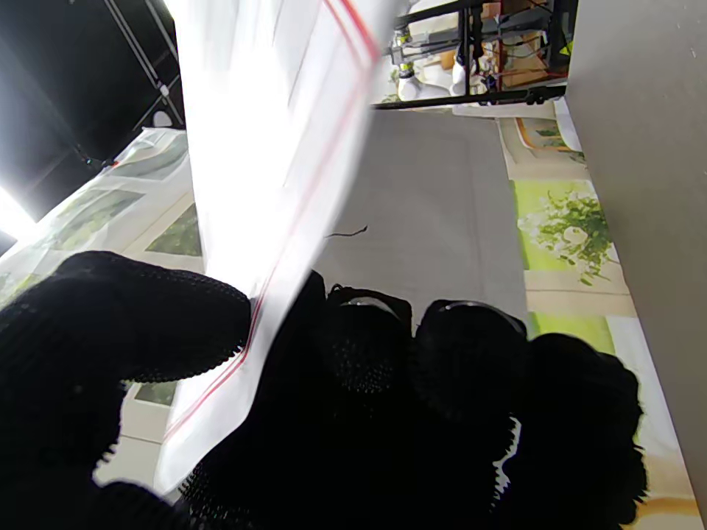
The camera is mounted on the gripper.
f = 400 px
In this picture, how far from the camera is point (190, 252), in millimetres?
734 mm.
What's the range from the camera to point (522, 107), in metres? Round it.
0.98 m.
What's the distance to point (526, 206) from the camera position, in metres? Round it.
0.71 m.
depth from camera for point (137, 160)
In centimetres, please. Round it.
111 cm.
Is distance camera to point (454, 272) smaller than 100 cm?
Yes.
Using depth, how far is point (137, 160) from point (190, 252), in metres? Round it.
0.56 m.
